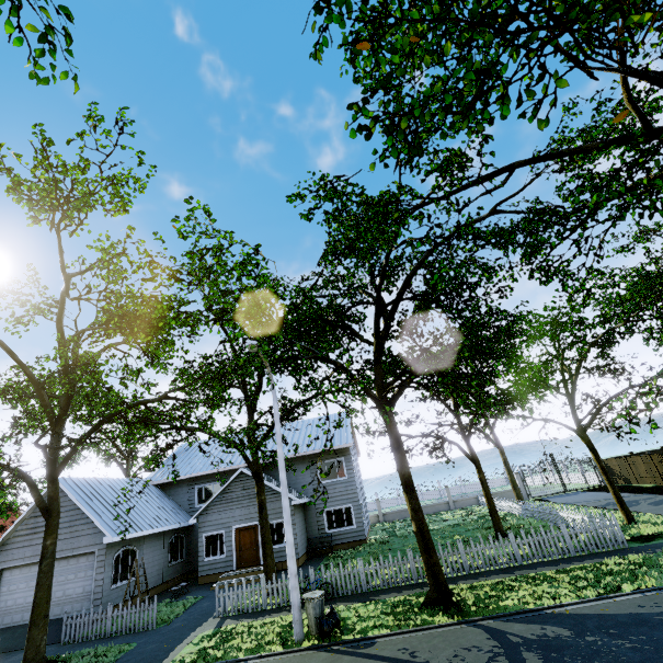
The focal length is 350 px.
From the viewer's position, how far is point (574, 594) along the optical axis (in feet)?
32.7

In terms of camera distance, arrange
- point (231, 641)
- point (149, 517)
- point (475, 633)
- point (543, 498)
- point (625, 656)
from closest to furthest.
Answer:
point (625, 656)
point (475, 633)
point (231, 641)
point (149, 517)
point (543, 498)

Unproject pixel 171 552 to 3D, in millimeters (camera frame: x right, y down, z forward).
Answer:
(-10037, 13864, 22271)

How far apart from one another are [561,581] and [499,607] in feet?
8.40

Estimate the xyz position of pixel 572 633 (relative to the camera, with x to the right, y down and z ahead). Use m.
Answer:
(5.47, 6.85, 8.07)

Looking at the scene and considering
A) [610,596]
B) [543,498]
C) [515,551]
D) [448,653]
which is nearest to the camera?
[448,653]

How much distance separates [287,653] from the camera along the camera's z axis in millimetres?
9956

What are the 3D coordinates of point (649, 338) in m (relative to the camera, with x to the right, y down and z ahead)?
(14.45, 0.28, 15.93)

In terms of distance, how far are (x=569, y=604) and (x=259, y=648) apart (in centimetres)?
881

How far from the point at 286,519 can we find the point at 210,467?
1643 centimetres

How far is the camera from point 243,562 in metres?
20.7

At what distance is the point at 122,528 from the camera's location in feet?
60.0

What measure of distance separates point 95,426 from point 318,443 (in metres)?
15.0

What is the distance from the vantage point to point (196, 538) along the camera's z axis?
79.6ft

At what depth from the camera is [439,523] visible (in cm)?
2576

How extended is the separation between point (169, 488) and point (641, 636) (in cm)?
2640

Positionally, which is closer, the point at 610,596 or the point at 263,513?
the point at 610,596

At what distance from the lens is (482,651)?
806 cm

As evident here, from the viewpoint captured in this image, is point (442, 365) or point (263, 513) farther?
point (263, 513)

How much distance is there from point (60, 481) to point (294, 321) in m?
15.6

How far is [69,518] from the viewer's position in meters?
18.0

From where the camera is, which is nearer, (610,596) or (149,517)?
(610,596)

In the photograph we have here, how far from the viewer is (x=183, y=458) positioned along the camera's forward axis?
28.4 metres
